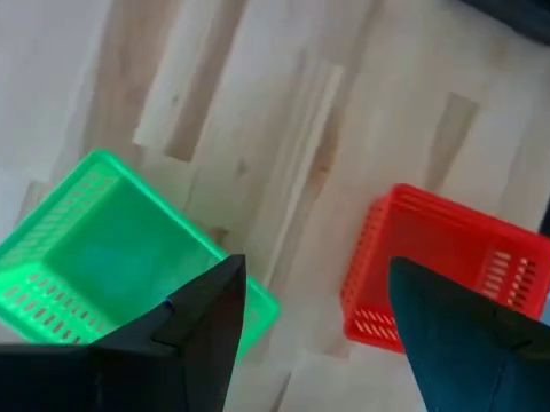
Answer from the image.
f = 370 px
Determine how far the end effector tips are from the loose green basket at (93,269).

The gap is 0.229 metres.

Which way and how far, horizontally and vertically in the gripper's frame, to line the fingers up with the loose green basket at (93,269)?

Move 0.157 metres to the left and 0.081 metres down.

